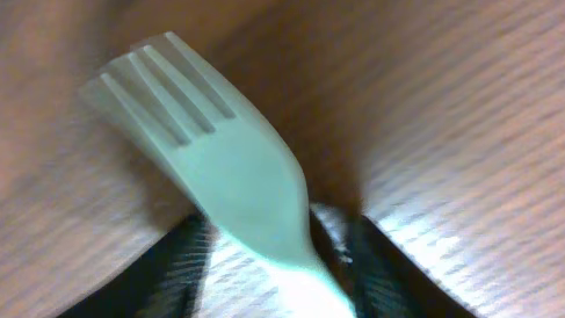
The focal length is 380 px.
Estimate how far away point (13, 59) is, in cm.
8.4
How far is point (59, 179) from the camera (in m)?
0.092
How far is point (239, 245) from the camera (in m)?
0.096
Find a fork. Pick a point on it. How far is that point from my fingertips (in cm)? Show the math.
Where the fingertips would meet: at (274, 245), depth ≈ 9.5 cm
Fork: at (160, 93), depth ≈ 8.5 cm
Ahead = object depth − fingertip depth = 8.5 − 9.5 = -1.0 cm
Right of the fingertips ≈ -2.6 cm
Down from the fingertips ≈ -3.8 cm
Distance = √(ahead² + right² + down²) = √((-1.0)² + (-2.6)² + (-3.8)²) = 4.7 cm
